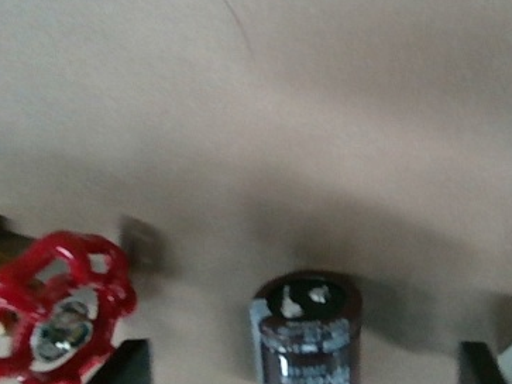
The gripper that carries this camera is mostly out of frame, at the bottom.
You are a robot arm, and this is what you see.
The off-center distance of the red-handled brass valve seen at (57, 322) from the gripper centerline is 6cm to the left.
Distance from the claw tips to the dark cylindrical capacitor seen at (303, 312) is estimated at 3cm.
